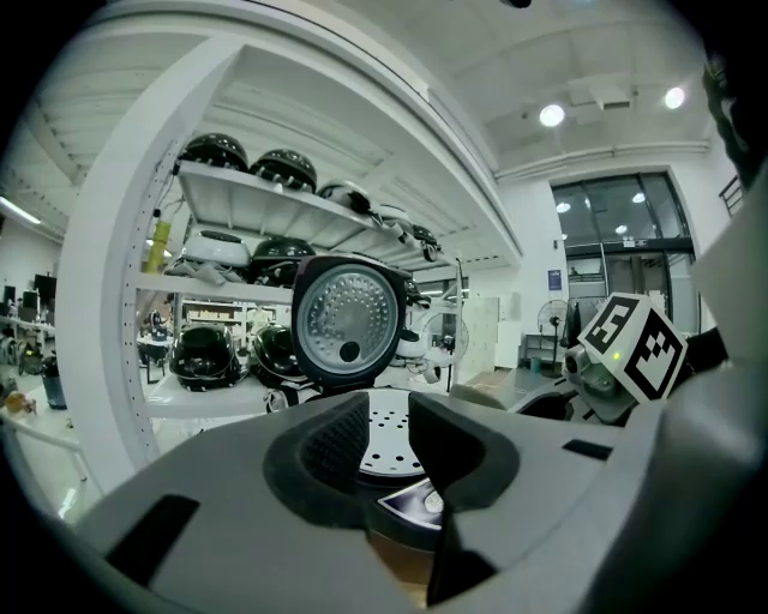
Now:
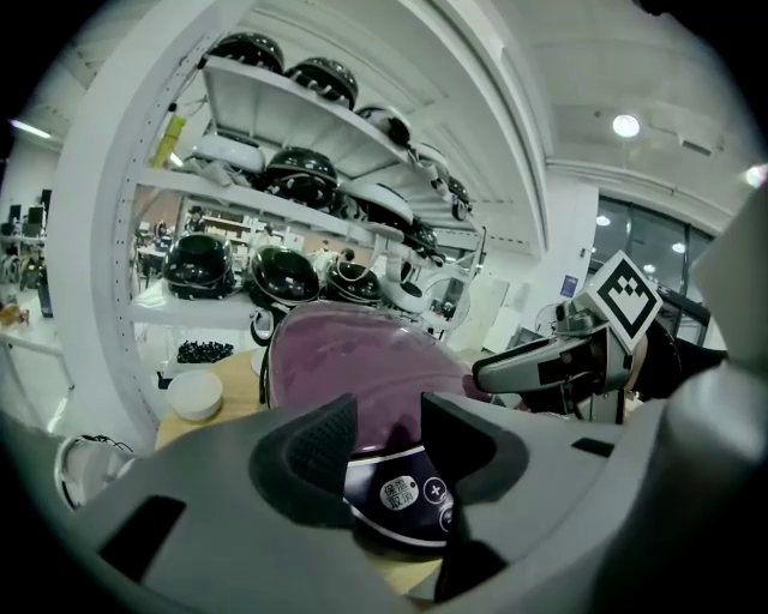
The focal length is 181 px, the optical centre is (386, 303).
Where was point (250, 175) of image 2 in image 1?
[239, 269]
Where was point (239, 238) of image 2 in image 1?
[232, 318]
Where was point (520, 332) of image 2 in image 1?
[525, 340]
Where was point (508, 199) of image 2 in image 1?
[471, 224]
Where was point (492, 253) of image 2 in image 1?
[473, 275]
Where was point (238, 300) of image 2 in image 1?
[247, 384]
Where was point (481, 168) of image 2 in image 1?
[439, 205]
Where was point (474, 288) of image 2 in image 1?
[467, 313]
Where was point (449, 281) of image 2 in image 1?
[441, 315]
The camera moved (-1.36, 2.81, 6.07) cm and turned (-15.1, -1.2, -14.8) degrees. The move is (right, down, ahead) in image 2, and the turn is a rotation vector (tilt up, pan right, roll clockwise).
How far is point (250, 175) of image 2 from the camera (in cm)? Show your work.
Same point in image 1: (239, 269)
Lens distortion: too large to triangulate
Estimated depth ≈ 45.2 cm
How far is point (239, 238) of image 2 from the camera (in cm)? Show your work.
Same point in image 1: (232, 318)
Lens distortion: too large to triangulate
Estimated depth ≈ 364.3 cm
